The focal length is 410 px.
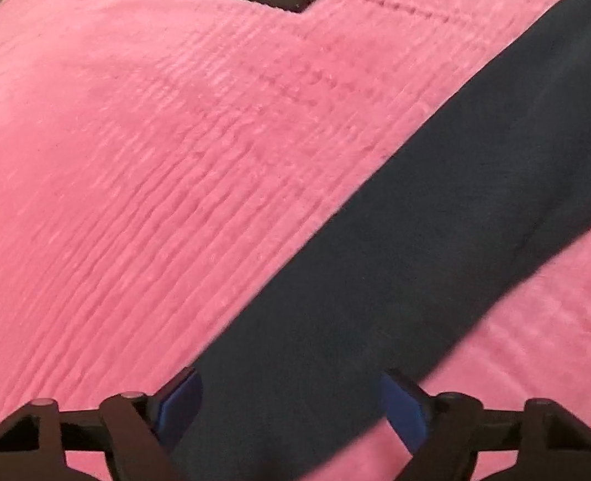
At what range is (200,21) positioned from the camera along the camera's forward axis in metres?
0.44

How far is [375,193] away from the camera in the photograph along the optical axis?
0.28 metres

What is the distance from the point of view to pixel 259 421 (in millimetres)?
246

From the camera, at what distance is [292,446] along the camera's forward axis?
236mm

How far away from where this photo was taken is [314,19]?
39.6cm

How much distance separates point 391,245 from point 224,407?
155mm

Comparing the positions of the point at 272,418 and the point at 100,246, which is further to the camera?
the point at 100,246

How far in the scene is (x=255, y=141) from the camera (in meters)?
0.35

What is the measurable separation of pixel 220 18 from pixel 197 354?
1.246 ft

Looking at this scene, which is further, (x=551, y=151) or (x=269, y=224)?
(x=269, y=224)

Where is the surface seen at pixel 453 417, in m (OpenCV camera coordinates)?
(0.038, 0.041, 0.086)

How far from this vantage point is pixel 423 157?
282mm

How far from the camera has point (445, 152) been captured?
278mm

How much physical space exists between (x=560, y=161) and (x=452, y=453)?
0.25 metres

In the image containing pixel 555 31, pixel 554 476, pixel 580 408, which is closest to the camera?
pixel 554 476

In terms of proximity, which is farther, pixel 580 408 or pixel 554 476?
pixel 580 408

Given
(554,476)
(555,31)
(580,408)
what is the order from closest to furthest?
(554,476) < (580,408) < (555,31)

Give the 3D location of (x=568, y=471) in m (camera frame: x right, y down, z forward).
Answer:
(0.052, 0.041, 0.055)

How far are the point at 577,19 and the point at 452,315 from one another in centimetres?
32.6

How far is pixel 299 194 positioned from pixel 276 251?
0.05 metres

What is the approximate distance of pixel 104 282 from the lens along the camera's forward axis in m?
0.33

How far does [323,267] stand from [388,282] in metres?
0.04

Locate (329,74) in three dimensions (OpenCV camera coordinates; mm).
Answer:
(30, -154, 358)
